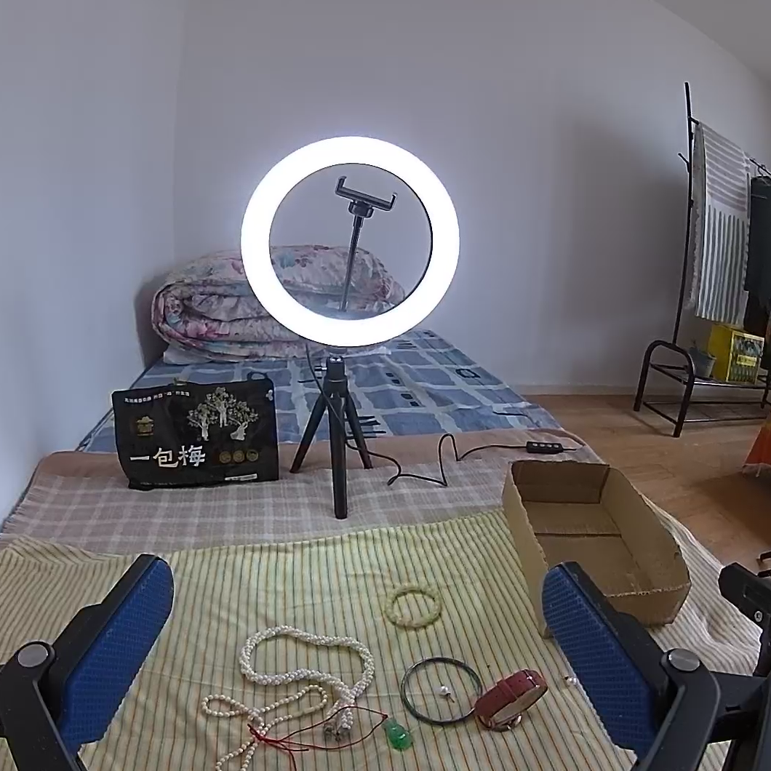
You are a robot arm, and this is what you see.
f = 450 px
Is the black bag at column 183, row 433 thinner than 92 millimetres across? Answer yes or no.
No
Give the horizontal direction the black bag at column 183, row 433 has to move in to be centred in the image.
Right
